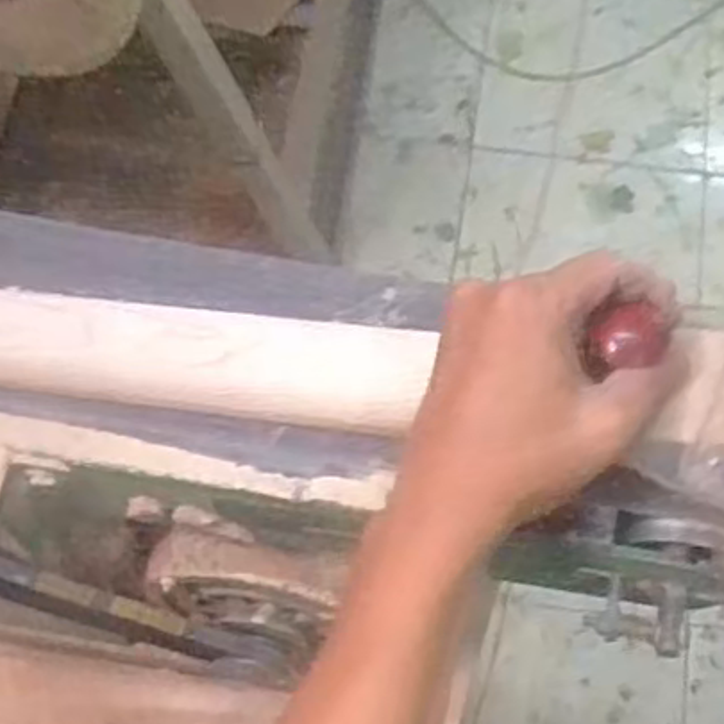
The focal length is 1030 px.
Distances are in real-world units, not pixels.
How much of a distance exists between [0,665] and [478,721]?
2.572 feet

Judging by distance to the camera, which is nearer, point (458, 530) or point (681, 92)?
point (458, 530)

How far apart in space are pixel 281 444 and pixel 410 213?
1.305 m

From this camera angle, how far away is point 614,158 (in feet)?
5.815

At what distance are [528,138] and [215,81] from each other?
66.0 cm

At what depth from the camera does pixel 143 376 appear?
47.3cm

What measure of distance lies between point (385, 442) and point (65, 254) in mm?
193

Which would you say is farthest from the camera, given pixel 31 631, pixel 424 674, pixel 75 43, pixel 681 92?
pixel 681 92

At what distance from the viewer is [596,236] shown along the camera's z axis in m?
1.694

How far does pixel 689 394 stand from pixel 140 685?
424 millimetres

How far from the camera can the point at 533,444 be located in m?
0.374

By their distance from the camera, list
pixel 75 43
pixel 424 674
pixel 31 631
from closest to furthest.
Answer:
pixel 424 674
pixel 31 631
pixel 75 43

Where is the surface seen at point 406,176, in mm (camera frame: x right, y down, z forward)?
(80, -295, 1766)

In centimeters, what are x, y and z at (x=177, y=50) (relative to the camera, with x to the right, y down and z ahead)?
(-20.1, -34.2, 127.8)

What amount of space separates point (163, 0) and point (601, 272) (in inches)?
37.43

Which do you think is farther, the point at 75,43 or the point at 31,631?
the point at 75,43

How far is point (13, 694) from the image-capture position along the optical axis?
68.2cm

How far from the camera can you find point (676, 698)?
1288mm

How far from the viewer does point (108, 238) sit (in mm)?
533

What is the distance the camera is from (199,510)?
47.7 centimetres

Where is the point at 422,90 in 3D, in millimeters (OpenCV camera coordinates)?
(111, -449, 1852)

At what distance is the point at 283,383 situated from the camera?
1.501 ft
